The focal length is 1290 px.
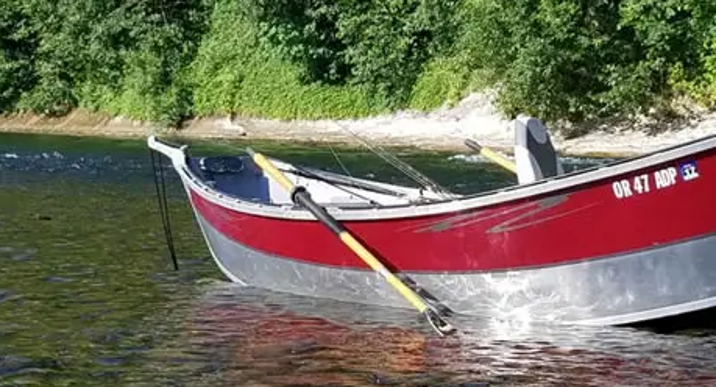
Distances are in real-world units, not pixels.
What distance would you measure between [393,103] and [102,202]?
21.7 m

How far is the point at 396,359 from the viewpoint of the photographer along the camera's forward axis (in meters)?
12.2

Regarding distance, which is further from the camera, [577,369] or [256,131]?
[256,131]

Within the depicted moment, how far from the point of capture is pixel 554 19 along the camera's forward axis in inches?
1535

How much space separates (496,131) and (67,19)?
82.5 ft

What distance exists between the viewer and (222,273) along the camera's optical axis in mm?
18358

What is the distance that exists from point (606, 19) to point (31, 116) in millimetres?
29451

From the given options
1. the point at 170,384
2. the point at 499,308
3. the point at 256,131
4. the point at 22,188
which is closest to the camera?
the point at 170,384

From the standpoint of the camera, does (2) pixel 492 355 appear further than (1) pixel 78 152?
No

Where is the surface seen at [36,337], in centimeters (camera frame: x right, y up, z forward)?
(-322, -145, 1313)

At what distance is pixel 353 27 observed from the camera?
4815 cm

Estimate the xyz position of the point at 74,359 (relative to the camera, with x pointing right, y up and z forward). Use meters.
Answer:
(-2.63, -1.54, 12.12)

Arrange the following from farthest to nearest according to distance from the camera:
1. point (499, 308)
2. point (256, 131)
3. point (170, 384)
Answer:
point (256, 131)
point (499, 308)
point (170, 384)

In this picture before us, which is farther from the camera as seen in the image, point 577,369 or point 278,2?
point 278,2

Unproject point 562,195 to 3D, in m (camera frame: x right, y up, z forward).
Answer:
(1.99, -0.02, 12.55)

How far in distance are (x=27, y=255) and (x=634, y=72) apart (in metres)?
23.8

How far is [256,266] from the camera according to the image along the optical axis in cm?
1674

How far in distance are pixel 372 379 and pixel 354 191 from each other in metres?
6.81

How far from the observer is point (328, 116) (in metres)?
48.3

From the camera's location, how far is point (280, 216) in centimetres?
1550

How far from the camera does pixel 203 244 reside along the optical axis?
21.4m

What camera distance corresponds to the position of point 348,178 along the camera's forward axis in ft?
59.7

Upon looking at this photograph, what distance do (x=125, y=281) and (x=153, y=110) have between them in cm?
3680
